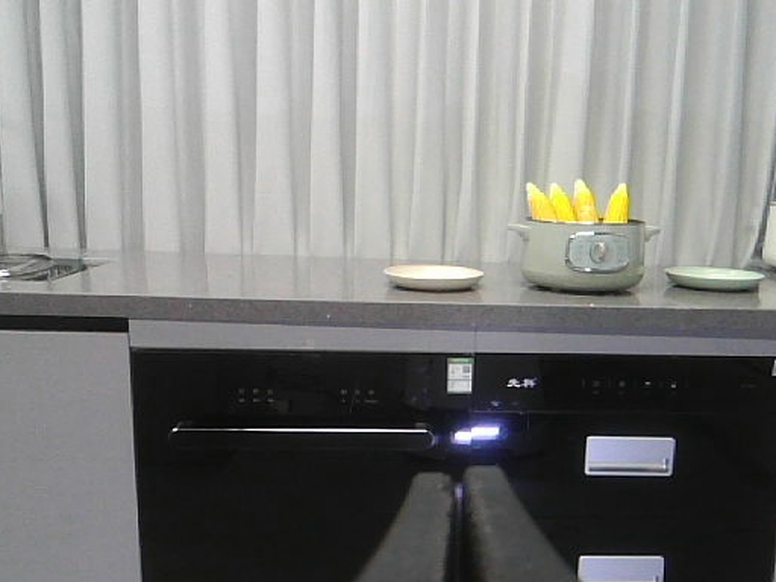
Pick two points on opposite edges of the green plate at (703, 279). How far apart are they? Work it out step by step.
Real size: about 17.9 cm
Edges: (669, 279), (761, 279)
Size in pixels = 761 - 669 = 92 px
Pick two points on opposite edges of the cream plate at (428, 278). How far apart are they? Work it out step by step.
Real size: about 18.0 cm
Edges: (387, 278), (481, 278)
Size in pixels = 481 - 387 = 94 px
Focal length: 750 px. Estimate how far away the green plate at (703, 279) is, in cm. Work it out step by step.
Distance = focal length * real size / size in pixels = 750 * 17.9 / 92 = 145.9 cm
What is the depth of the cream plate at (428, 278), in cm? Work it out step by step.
Distance = focal length * real size / size in pixels = 750 * 18.0 / 94 = 143.6 cm
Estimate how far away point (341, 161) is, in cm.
185.5
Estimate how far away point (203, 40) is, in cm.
175.6
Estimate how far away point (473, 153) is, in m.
1.83
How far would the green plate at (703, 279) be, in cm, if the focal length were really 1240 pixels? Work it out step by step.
Distance = focal length * real size / size in pixels = 1240 * 17.9 / 92 = 241.3 cm
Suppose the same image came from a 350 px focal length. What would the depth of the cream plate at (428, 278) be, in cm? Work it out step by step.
Distance = focal length * real size / size in pixels = 350 * 18.0 / 94 = 67.0 cm
